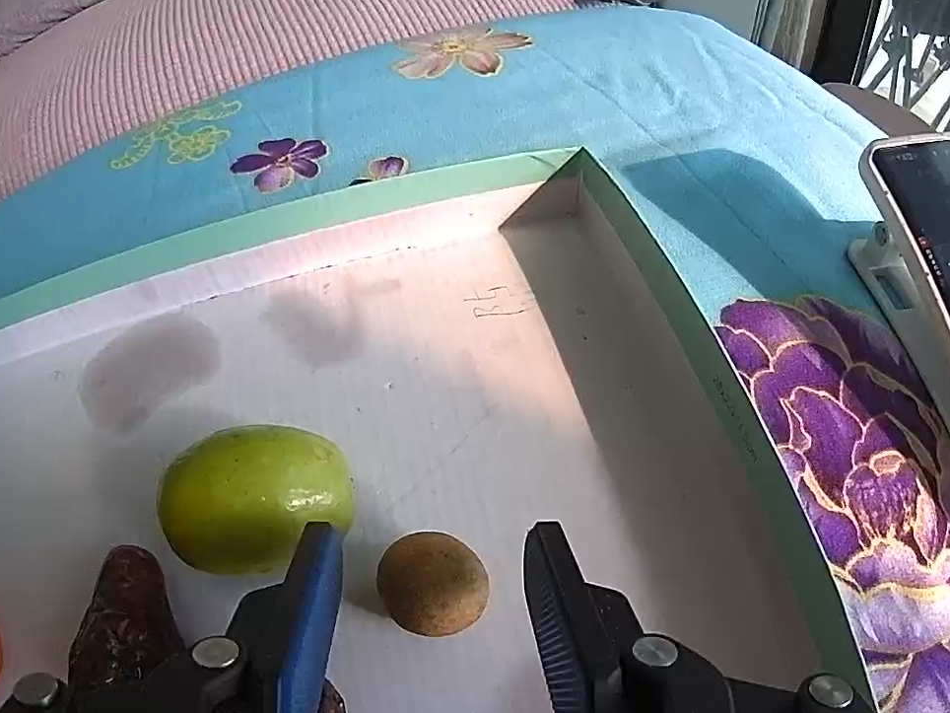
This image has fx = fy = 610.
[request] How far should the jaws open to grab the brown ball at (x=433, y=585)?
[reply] Close to 1 in.
